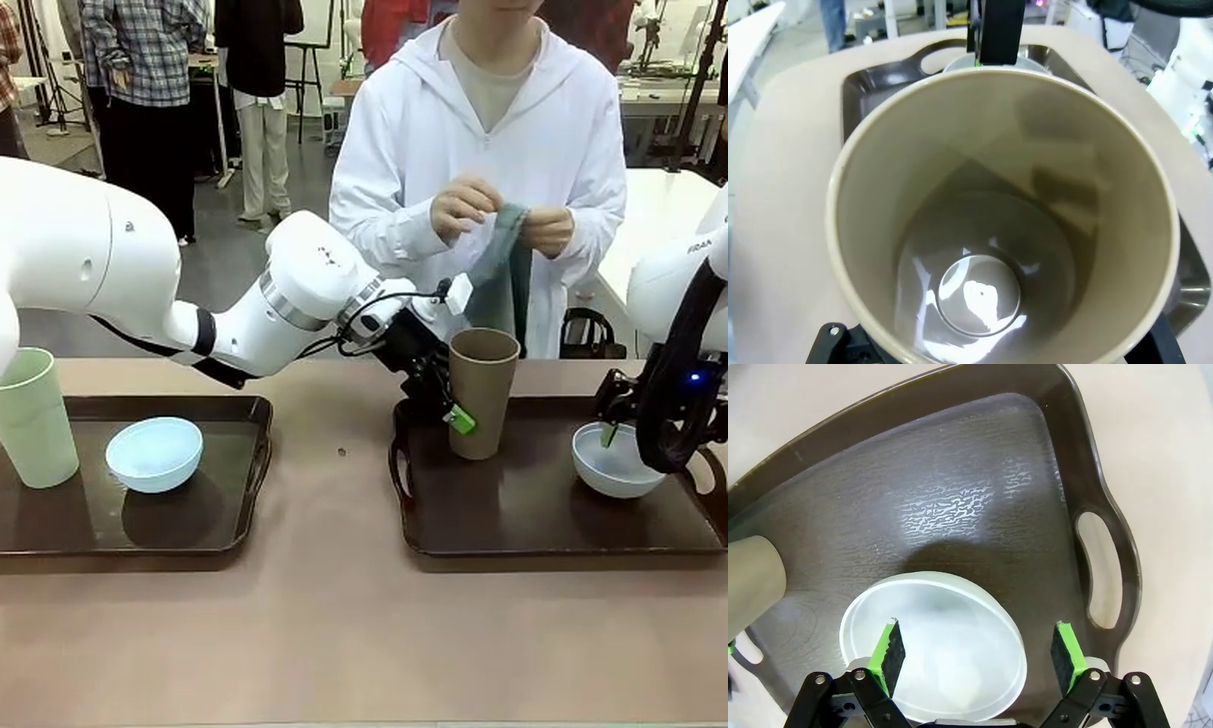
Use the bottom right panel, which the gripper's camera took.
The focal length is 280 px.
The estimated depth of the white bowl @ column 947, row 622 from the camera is 184 millimetres.
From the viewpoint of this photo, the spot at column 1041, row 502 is 161 millimetres away.
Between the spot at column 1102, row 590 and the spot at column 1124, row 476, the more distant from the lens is the spot at column 1102, row 590.
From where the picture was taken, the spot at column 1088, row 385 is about 132 millimetres away.
